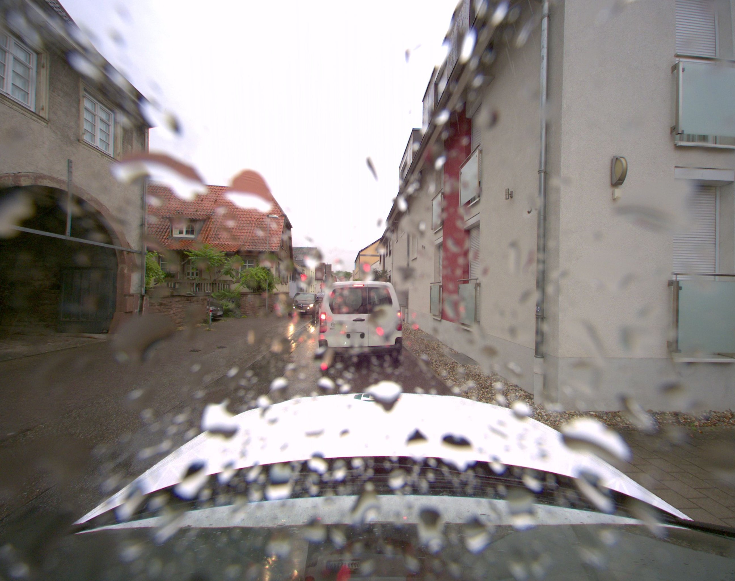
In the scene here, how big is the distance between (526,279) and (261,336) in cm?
825

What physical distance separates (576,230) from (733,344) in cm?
270

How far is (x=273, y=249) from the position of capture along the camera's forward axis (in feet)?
62.9

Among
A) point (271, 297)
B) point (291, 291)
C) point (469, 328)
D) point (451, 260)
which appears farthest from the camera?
point (291, 291)

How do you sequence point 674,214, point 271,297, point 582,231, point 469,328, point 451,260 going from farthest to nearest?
point 271,297 > point 451,260 > point 469,328 > point 674,214 > point 582,231

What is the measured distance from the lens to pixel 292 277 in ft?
109

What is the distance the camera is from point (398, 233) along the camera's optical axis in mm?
17729

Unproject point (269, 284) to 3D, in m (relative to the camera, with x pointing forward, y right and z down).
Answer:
(18.55, -6.98, -0.30)

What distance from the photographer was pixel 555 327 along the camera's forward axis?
3.68 metres

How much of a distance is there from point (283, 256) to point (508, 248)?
20962mm

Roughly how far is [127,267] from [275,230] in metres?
12.7

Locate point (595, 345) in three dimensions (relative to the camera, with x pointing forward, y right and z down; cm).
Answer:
(369, 299, 76)

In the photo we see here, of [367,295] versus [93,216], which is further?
[93,216]

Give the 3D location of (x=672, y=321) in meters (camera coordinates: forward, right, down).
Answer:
(3.68, 4.01, 0.44)

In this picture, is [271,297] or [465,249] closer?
[465,249]

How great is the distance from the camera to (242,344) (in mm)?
8072

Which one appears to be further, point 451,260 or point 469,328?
point 451,260

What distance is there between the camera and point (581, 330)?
145 inches

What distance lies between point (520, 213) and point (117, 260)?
1087cm

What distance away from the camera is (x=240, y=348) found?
294 inches

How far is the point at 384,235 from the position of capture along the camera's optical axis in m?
23.0

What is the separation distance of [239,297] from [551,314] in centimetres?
1678

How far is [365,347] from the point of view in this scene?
551 centimetres
